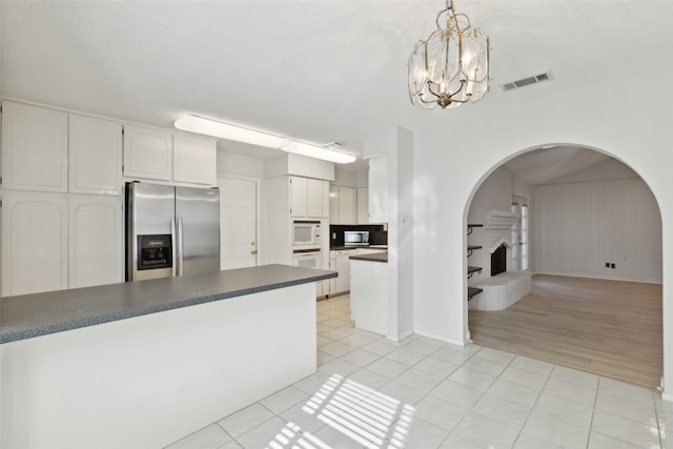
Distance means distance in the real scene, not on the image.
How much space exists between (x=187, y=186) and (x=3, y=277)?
1.69m

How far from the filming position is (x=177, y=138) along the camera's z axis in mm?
3598

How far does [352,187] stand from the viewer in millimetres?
6391

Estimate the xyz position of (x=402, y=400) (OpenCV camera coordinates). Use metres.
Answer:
(0.49, 1.31, 2.37)

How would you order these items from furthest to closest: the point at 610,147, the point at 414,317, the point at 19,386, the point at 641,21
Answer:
the point at 414,317, the point at 610,147, the point at 641,21, the point at 19,386

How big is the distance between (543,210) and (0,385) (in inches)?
390

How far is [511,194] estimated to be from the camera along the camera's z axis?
21.8 ft

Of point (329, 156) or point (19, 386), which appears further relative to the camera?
point (329, 156)

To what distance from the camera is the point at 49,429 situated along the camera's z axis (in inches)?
60.3

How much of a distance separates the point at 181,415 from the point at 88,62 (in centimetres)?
240

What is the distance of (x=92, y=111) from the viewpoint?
298 cm

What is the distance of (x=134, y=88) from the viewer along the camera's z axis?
2.55 meters

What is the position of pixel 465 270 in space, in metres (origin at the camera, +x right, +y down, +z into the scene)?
(1.40, 0.50, 3.44)

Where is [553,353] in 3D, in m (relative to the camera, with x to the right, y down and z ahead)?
(2.18, 1.30, 3.20)

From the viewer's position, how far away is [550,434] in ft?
6.45

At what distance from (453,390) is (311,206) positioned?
3.43 m

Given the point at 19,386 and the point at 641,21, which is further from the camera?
the point at 641,21

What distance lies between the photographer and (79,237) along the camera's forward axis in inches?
117

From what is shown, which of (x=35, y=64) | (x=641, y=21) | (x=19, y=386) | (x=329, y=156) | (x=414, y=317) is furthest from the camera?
(x=329, y=156)

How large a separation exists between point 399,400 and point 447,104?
2.07 meters

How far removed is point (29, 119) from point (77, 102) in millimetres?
400

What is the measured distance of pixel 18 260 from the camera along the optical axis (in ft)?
8.72
